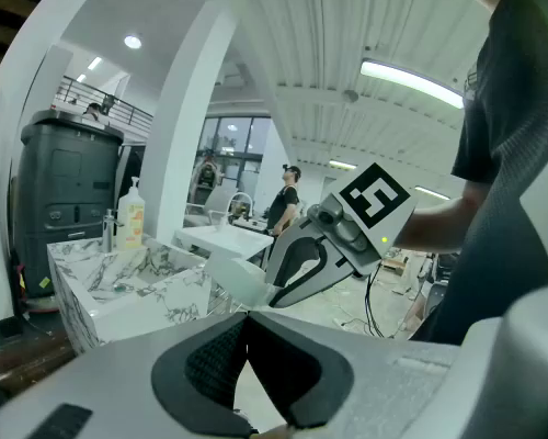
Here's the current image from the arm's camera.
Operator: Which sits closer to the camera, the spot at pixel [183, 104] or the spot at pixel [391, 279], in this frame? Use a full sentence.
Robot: For the spot at pixel [183, 104] versus the spot at pixel [391, 279], closer to the camera is the spot at pixel [183, 104].
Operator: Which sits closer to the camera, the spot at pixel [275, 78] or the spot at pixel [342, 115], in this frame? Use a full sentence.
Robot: For the spot at pixel [275, 78] versus the spot at pixel [342, 115], closer to the camera is the spot at pixel [275, 78].
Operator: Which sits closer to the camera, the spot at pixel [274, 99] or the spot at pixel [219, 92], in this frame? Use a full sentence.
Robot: For the spot at pixel [274, 99] versus the spot at pixel [219, 92], closer to the camera is the spot at pixel [274, 99].
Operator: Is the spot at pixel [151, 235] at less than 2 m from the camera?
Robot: Yes.
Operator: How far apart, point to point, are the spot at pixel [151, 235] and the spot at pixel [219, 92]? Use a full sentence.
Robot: The spot at pixel [151, 235] and the spot at pixel [219, 92] are 6.21 m apart.
